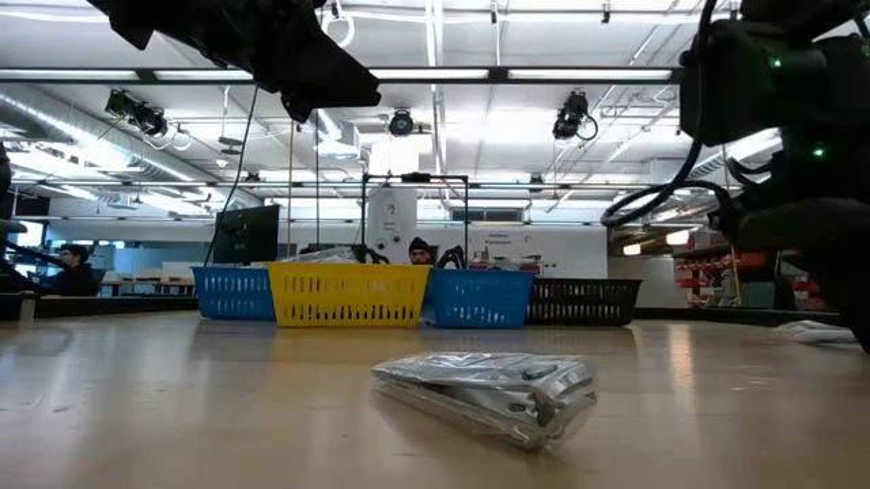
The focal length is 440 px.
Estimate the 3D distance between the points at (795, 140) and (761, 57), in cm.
8.4
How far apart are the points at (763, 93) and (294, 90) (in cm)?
34.9
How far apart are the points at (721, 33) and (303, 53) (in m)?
0.291
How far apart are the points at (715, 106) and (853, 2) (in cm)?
9.8
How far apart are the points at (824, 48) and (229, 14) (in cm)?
39.2
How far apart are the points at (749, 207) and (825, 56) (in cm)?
10.6
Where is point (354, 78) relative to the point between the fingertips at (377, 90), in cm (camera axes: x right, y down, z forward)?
-1.5, -0.2, -2.2
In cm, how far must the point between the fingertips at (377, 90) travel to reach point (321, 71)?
5.0
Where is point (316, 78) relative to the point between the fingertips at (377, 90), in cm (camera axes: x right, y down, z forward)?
-4.4, 0.0, -2.8
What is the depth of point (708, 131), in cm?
29.1
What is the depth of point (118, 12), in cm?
35.1
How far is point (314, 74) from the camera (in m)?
0.342
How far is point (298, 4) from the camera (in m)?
0.326
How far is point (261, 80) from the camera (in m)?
0.381
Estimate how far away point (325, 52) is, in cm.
34.7
